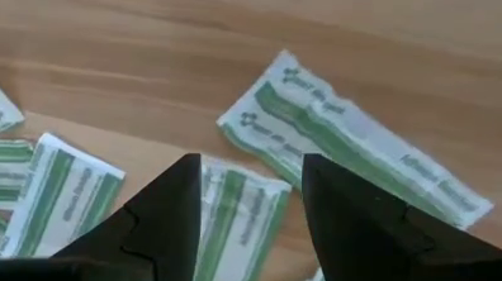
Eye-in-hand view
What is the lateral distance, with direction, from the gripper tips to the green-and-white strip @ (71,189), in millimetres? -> Looks like 68 millimetres to the left.
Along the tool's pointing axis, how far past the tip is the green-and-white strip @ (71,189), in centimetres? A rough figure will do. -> Roughly 4 centimetres ahead of the tips.
